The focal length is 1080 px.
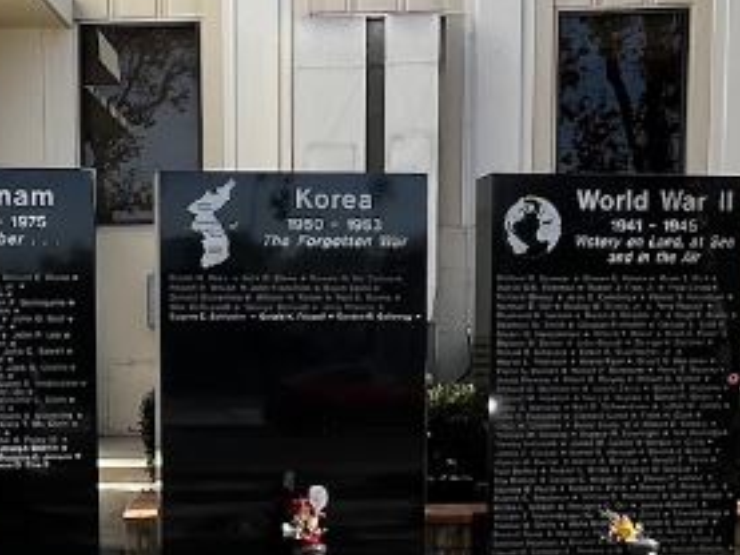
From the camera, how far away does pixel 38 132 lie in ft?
33.5

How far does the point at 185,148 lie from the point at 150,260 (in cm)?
118

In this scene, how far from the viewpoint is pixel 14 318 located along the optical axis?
4.85 metres

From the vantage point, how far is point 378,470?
17.5 feet

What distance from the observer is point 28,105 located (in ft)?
33.4

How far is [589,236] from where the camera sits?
17.6 ft

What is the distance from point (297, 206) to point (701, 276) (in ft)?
6.67

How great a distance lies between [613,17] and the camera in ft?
33.1

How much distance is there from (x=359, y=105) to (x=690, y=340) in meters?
4.76

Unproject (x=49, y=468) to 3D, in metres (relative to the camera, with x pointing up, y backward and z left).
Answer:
(-0.91, -4.99, 1.54)

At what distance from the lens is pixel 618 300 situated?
5419 mm

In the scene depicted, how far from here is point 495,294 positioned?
5298 mm

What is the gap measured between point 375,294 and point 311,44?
4894mm

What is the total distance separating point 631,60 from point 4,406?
7096 mm

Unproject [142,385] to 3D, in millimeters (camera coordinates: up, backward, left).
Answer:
(-977, -9525, 2069)

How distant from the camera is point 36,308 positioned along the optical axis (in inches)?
192

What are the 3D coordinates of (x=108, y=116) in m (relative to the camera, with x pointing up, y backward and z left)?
(1.55, -10.12, 2.53)

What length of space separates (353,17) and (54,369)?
18.2ft
